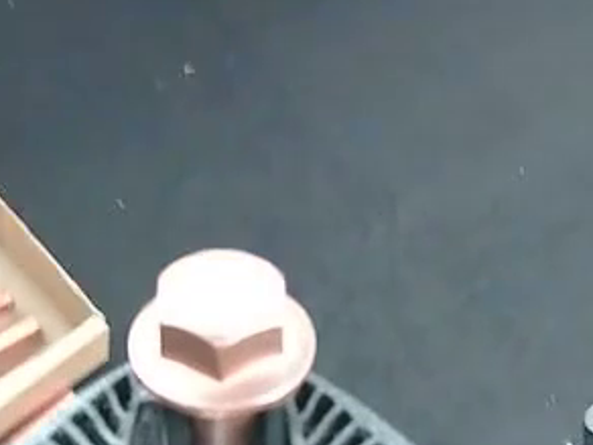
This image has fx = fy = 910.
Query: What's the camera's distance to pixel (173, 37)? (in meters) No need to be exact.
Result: 0.59
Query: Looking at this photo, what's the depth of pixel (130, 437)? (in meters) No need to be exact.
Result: 0.11
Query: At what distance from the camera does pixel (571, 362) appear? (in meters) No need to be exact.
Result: 0.46
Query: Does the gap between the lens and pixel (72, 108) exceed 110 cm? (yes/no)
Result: No
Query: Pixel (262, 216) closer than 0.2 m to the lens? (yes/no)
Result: No
